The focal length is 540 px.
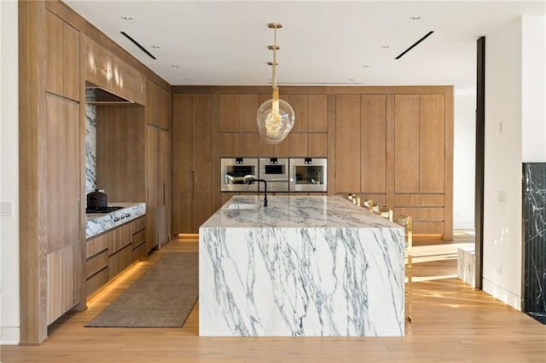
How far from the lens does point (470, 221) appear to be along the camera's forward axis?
35.0 ft

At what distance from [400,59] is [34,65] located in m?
4.47

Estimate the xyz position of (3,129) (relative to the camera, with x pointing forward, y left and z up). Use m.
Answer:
(3.77, 1.86, 0.36)

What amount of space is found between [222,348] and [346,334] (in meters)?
0.91

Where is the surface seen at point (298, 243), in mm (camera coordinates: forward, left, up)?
(3908, -181, -444)

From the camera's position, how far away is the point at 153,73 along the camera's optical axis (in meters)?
7.74

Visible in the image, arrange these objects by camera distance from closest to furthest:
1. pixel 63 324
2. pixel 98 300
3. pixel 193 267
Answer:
pixel 63 324, pixel 98 300, pixel 193 267

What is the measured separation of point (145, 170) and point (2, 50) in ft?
11.5

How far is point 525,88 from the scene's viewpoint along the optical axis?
15.5ft

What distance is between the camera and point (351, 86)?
9.08 metres

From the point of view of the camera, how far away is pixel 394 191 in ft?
30.1

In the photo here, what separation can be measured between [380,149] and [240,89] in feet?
8.43

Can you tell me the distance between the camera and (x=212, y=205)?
918cm

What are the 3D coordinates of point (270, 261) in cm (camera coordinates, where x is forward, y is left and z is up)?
(391, 2, -57)

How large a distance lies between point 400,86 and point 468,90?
64.4 inches

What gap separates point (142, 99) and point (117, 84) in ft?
3.76

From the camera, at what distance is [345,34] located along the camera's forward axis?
5.43 metres

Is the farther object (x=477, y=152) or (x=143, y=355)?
(x=477, y=152)

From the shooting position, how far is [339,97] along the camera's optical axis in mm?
9156

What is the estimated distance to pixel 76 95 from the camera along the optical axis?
15.2 feet

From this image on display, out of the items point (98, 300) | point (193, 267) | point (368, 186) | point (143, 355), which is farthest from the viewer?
point (368, 186)

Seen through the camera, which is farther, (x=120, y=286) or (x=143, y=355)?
(x=120, y=286)

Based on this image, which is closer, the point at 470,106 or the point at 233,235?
the point at 233,235
